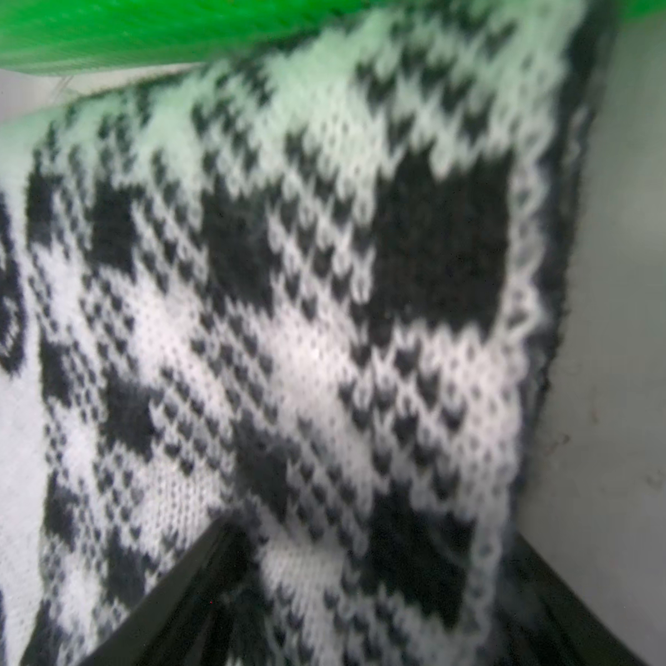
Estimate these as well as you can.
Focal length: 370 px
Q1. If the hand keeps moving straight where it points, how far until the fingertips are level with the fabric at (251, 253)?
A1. 6 mm.

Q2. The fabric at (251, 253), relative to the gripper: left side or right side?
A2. Left.

